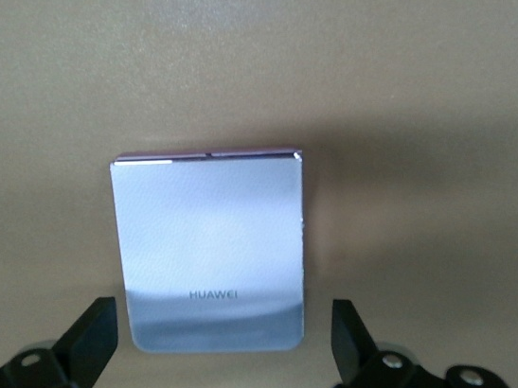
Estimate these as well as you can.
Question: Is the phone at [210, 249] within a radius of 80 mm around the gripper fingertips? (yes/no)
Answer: Yes.

